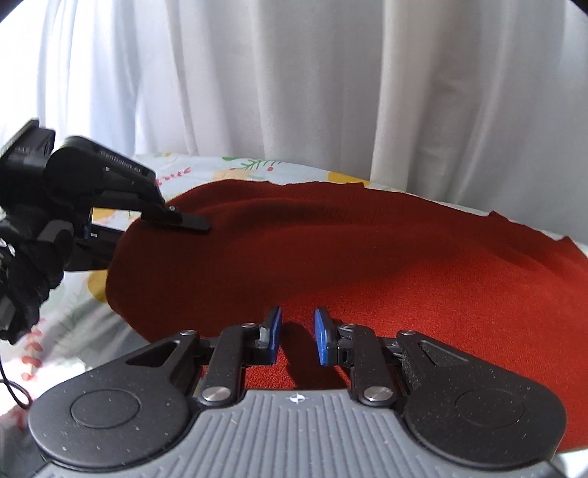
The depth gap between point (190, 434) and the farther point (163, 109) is 44.0 cm.
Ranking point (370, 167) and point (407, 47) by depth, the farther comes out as point (370, 167).
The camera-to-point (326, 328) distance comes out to 10.6 cm.
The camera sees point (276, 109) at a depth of 38.8 cm.
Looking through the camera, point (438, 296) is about 17.4 cm away.
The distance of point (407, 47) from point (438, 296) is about 27.9 cm.
